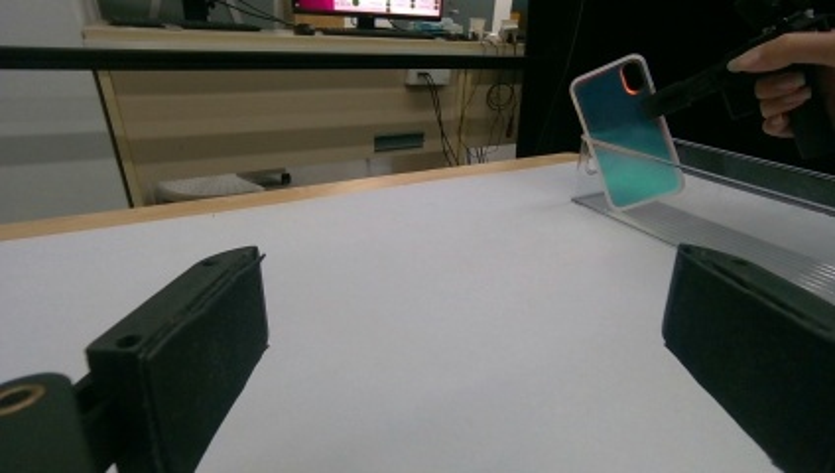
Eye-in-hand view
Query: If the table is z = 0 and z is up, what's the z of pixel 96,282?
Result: Measured up from the table, pixel 96,282 is at 0 cm.
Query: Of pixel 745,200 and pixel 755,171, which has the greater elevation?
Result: The one that's higher is pixel 755,171.
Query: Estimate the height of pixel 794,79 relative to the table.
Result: Pixel 794,79 is 14 cm above the table.
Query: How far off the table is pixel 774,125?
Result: Measured up from the table, pixel 774,125 is at 11 cm.
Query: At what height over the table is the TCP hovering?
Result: The fingertips are 11 cm off the table.
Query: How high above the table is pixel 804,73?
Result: Relative to the table, the height of pixel 804,73 is 15 cm.
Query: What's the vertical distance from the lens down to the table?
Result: The camera is 17 cm above the table.
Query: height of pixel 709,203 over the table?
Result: Relative to the table, the height of pixel 709,203 is 2 cm.
